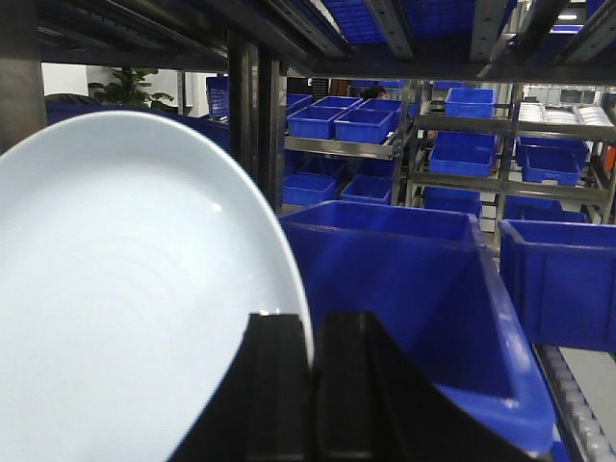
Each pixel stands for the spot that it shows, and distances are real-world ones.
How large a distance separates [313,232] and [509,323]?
402 millimetres

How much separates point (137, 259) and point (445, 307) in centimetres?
55.9

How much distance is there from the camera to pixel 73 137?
15.6 centimetres

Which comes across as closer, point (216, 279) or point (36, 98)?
point (216, 279)

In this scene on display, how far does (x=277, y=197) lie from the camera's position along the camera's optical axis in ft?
3.068

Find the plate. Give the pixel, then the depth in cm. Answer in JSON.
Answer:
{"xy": [126, 318], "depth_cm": 16.0}

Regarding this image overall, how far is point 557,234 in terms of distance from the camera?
0.985m

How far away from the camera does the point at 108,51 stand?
38.74 inches

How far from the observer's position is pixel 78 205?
16.7cm

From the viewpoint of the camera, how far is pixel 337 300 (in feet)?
2.298

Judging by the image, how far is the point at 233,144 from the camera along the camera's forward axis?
90.0 cm

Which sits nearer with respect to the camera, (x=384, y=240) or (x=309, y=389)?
(x=309, y=389)

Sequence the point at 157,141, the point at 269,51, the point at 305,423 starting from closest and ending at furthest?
the point at 305,423 → the point at 157,141 → the point at 269,51

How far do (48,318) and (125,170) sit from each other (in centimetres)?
5.9

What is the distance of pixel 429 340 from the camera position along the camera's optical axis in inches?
26.07

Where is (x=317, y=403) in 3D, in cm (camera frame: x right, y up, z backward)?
(0.2, -3.5, -8.7)

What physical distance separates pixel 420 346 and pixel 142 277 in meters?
0.574

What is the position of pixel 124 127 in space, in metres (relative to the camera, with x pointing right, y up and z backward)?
(-0.058, 0.028, -0.150)
